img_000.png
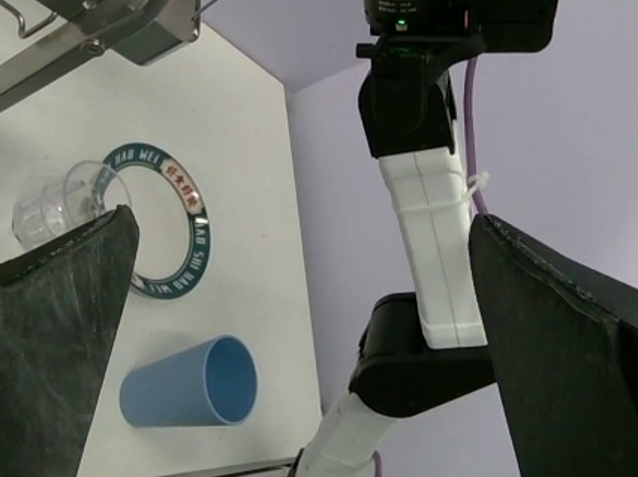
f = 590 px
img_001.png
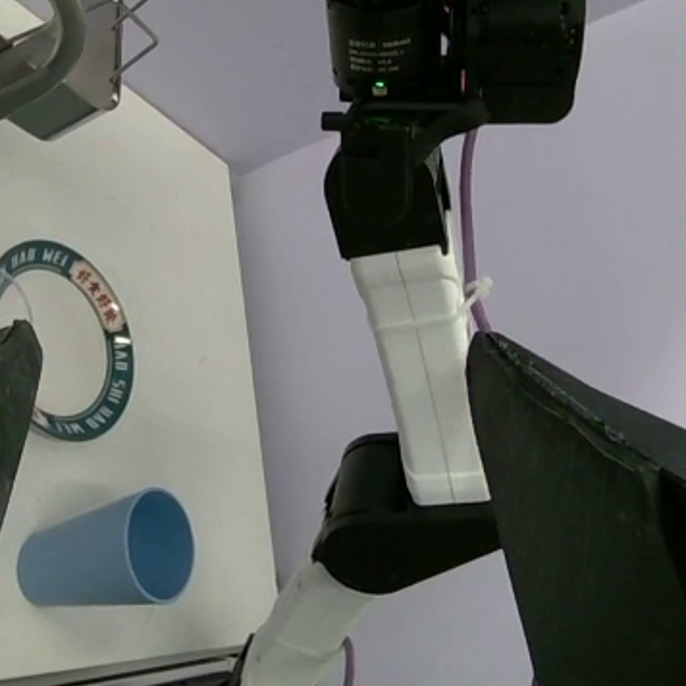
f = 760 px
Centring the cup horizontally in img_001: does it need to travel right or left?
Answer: right
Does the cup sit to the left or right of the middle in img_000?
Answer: left
